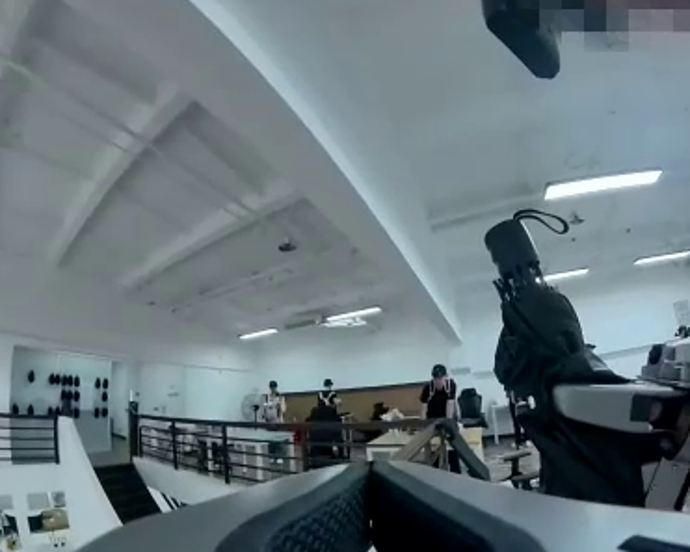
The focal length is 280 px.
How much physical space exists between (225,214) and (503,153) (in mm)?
3641

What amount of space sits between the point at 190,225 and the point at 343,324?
374.9 centimetres

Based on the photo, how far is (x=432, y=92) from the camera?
2.449m

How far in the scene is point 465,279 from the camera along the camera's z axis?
5945 mm

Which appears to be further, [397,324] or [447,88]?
[397,324]

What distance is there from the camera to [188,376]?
6.307 meters

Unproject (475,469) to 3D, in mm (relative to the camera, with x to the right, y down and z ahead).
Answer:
(1025, 1482, 1721)

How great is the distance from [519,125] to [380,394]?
5.773 metres

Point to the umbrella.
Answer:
(534, 350)

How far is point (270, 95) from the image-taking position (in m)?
0.841

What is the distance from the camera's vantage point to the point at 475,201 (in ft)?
12.742

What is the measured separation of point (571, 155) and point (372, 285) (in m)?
4.120

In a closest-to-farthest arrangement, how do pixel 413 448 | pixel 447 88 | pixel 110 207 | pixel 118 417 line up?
pixel 413 448 → pixel 447 88 → pixel 110 207 → pixel 118 417

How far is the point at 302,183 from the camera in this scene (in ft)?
4.048

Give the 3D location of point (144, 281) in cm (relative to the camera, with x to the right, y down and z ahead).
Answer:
(-406.8, -2.5, 511.0)

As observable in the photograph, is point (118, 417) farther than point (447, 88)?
Yes

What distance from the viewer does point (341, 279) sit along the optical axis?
555.1 cm

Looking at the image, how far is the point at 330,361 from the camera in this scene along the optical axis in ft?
22.692
